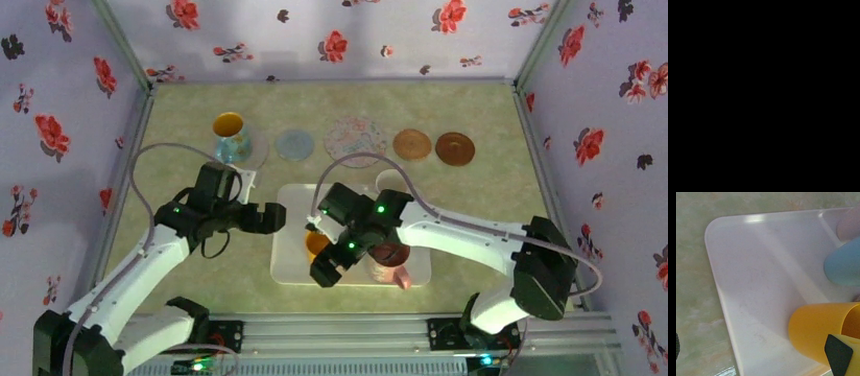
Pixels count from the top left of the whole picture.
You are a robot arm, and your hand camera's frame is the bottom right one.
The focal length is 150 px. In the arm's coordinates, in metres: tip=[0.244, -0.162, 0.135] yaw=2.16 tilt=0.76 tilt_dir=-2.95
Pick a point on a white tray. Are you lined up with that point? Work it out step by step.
White tray: pixel (753, 269)
Spot straight below the gripper: (721, 320)
Offset right in the image: about 0.045 m
Offset up in the image: about 0.076 m
Image right, in the arm's axes = (cos(yaw), sin(yaw)) = (cos(2.16), sin(2.16)) = (-0.556, 0.831)
Image up, in the arm's axes = (-sin(yaw), cos(yaw)) = (-0.831, -0.556)
Move = offset right * image right + offset up * image up = 0.045 * (-0.556, 0.831) + 0.076 * (-0.831, -0.556) = (-0.088, -0.005) m
New position = tip + move = (0.244, -0.162) + (-0.088, -0.005) = (0.156, -0.167) m
Distance to move = sqrt((-0.088)^2 + (-0.005)^2) = 0.088 m
Lined up (within 0.02 m)? 0.088 >= 0.02, so no
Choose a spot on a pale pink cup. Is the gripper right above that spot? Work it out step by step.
Pale pink cup: pixel (857, 219)
Spot straight below the gripper: (721, 320)
Offset right in the image: about 0.215 m
Offset up in the image: about 0.169 m
Image right, in the arm's axes = (cos(yaw), sin(yaw)) = (cos(2.16), sin(2.16)) = (-0.556, 0.831)
Image up, in the arm's axes = (-sin(yaw), cos(yaw)) = (-0.831, -0.556)
Move = offset right * image right + offset up * image up = 0.215 * (-0.556, 0.831) + 0.169 * (-0.831, -0.556) = (-0.260, 0.085) m
New position = tip + move = (0.244, -0.162) + (-0.260, 0.085) = (-0.016, -0.077) m
Distance to move = sqrt((-0.260)^2 + 0.085^2) = 0.274 m
Lined up (within 0.02 m)? 0.274 >= 0.02, so no
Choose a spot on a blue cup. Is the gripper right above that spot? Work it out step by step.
Blue cup: pixel (852, 261)
Spot straight below the gripper: (721, 320)
Offset right in the image: about 0.178 m
Offset up in the image: about 0.086 m
Image right, in the arm's axes = (cos(yaw), sin(yaw)) = (cos(2.16), sin(2.16)) = (-0.556, 0.831)
Image up, in the arm's axes = (-sin(yaw), cos(yaw)) = (-0.831, -0.556)
Move = offset right * image right + offset up * image up = 0.178 * (-0.556, 0.831) + 0.086 * (-0.831, -0.556) = (-0.170, 0.100) m
New position = tip + move = (0.244, -0.162) + (-0.170, 0.100) = (0.074, -0.062) m
Distance to move = sqrt((-0.170)^2 + 0.100^2) = 0.197 m
Lined up (within 0.02 m)? 0.197 >= 0.02, so no
